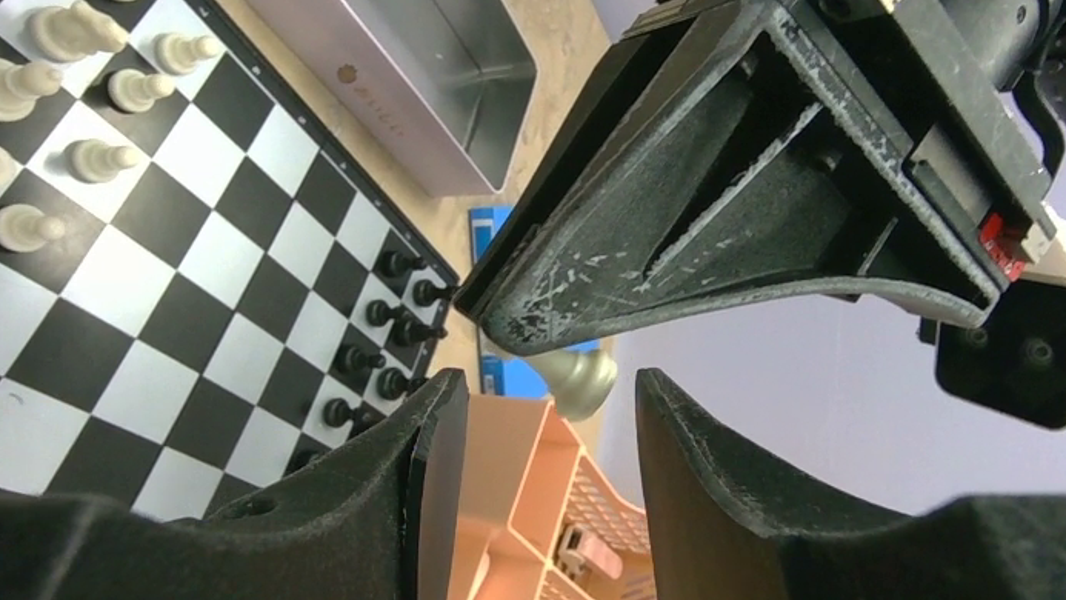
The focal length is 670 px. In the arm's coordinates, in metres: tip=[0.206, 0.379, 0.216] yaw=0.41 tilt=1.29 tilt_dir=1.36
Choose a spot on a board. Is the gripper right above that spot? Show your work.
Board: at (116, 371)
Going straight down, the gripper lands at: (71, 351)
Offset right in the image ≈ 0.015 m
Offset up in the image ≈ -0.009 m
Image right, in the arm's axes = (cos(yaw), sin(yaw)) = (cos(0.41), sin(0.41)) = (0.917, 0.399)
Image up, in the arm's axes = (-sin(yaw), cos(yaw)) = (-0.399, 0.917)
Move = offset right × image right + offset up × image up = 0.015 × (0.917, 0.399) + (-0.009) × (-0.399, 0.917) = (0.017, -0.002) m
Target = tip + move = (0.206, 0.379) + (0.017, -0.002) = (0.223, 0.377) m
Length of the move = √(0.017² + (-0.002)²) = 0.017 m
Lined up (within 0.02 m)? 0.017 < 0.02, so yes
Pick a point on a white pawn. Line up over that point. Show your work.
White pawn: at (25, 230)
Going straight down, the gripper lands at: (71, 351)
Offset right in the image ≈ -0.020 m
Offset up in the image ≈ 0.040 m
Image right, in the arm's axes = (cos(yaw), sin(yaw)) = (cos(0.41), sin(0.41)) = (0.917, 0.399)
Image up, in the arm's axes = (-sin(yaw), cos(yaw)) = (-0.399, 0.917)
Move = offset right × image right + offset up × image up = -0.020 × (0.917, 0.399) + 0.040 × (-0.399, 0.917) = (-0.034, 0.029) m
Target = tip + move = (0.206, 0.379) + (-0.034, 0.029) = (0.172, 0.408) m
Length of the move = √((-0.034)² + 0.029²) = 0.045 m
Already lined up (within 0.02 m)? 0.045 ≥ 0.02, so no
